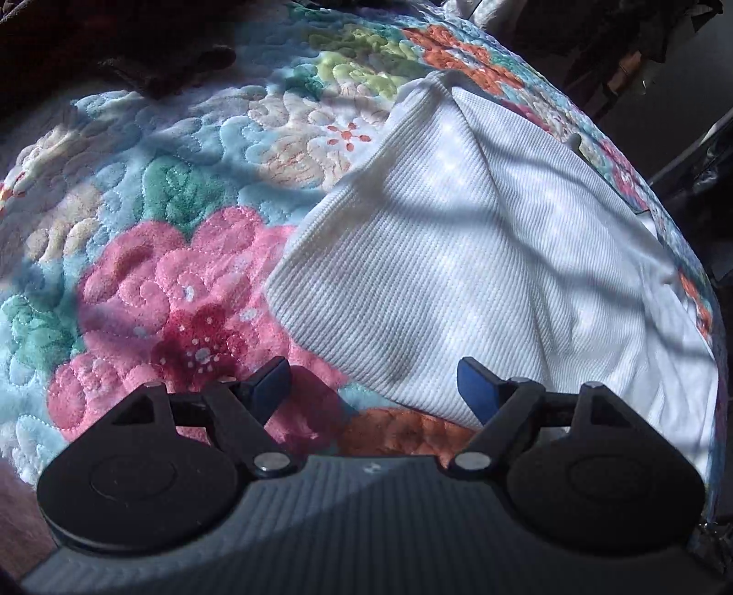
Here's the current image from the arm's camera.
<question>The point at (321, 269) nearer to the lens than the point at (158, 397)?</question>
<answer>No.</answer>
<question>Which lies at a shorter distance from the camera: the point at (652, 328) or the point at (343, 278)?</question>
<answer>The point at (343, 278).</answer>
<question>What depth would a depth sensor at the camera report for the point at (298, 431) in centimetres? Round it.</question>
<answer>About 15 centimetres.</answer>
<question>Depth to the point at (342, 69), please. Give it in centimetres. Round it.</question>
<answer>About 28 centimetres.</answer>
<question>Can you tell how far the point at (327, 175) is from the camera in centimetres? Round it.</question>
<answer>About 22 centimetres.</answer>
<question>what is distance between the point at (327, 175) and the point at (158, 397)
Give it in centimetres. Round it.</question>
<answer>About 18 centimetres.</answer>
